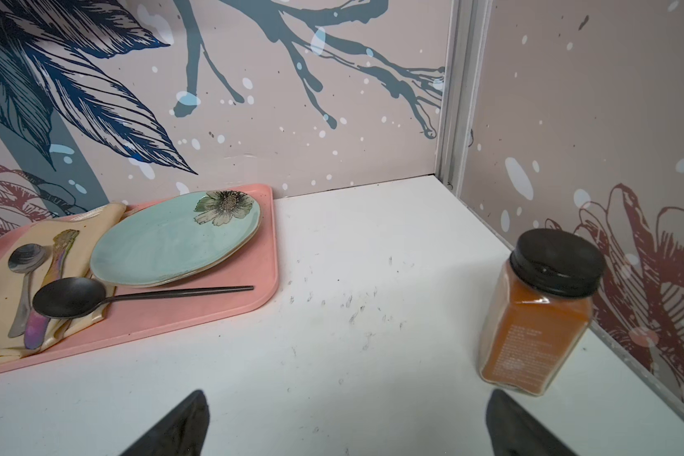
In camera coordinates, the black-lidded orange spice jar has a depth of 160 millimeters.
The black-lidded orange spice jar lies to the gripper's right.
